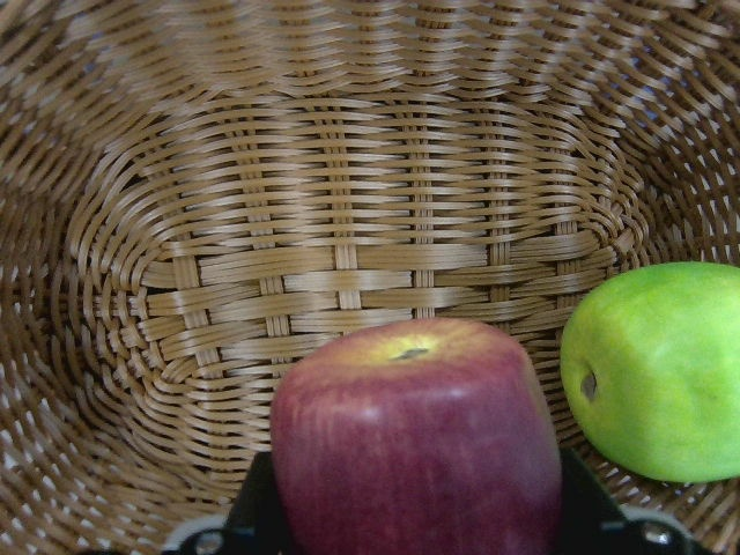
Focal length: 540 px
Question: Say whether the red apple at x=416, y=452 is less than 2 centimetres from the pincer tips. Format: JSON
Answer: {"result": false}

